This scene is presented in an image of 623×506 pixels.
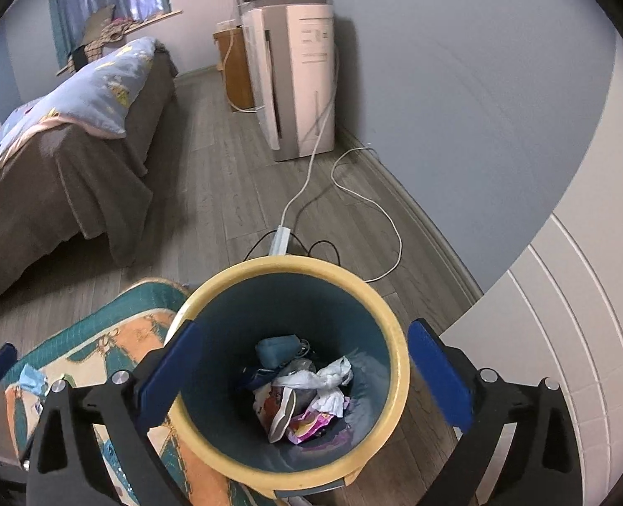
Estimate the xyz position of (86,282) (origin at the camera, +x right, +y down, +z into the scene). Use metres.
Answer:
(-0.724, 0.097, 0.586)

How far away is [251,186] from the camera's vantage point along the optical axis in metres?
0.798

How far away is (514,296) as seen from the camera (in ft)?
0.699

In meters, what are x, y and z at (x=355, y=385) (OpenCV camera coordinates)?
(0.071, 0.208, 0.360)

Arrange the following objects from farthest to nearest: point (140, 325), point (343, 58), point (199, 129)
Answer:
point (199, 129) → point (343, 58) → point (140, 325)

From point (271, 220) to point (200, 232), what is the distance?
21.1cm

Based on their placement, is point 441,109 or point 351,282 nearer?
point 351,282

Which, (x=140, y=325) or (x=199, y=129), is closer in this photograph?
(x=140, y=325)

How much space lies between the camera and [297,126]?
787mm

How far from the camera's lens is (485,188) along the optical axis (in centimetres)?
38.3

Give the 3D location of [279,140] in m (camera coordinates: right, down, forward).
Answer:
(-0.107, -0.385, 0.811)

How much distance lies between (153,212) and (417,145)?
831 mm

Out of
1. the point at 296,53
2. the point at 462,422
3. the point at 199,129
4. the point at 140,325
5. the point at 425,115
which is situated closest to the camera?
the point at 462,422

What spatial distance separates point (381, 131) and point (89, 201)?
2.696 ft

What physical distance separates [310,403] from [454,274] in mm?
420

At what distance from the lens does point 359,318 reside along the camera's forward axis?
0.975 feet

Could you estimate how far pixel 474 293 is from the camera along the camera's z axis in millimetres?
472

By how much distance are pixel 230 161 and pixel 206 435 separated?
35.97 inches

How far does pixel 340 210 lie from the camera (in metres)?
0.717

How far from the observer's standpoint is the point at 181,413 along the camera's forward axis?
19.0cm

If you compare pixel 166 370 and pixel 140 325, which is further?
pixel 140 325

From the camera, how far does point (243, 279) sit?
0.292 m

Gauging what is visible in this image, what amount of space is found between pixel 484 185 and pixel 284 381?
0.480 meters
